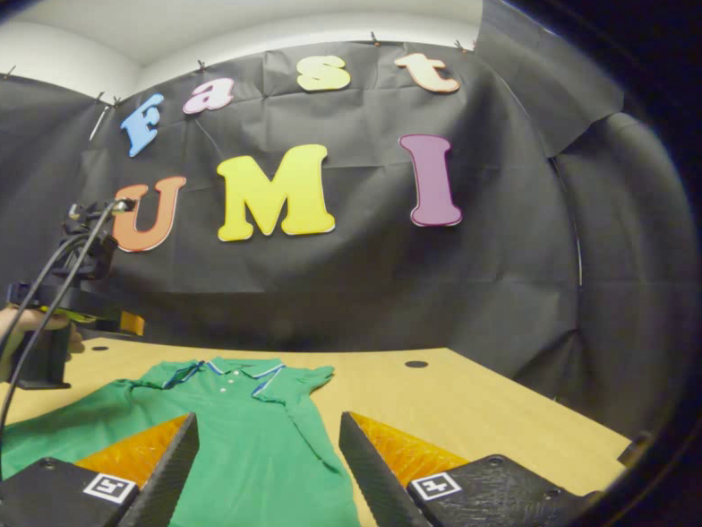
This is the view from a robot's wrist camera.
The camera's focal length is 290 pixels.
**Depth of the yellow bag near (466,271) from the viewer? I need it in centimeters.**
I can't tell, because I don't see any yellow bag.

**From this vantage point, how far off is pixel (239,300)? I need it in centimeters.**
77.3 cm

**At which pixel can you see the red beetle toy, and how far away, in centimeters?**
This photo doesn't show any red beetle toy.

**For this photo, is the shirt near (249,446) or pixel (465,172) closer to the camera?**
The shirt near (249,446)

